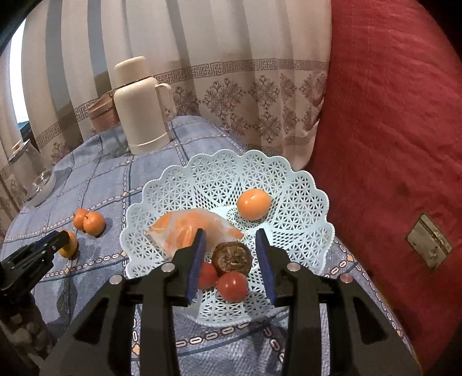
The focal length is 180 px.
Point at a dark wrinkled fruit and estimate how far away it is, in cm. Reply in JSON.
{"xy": [230, 256], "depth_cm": 16.1}
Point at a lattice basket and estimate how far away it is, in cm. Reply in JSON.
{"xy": [296, 225], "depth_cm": 18.8}
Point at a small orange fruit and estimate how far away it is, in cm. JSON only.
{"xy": [93, 221], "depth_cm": 21.0}
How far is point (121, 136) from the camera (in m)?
0.424
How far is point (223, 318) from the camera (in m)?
0.103
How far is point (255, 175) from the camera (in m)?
0.245
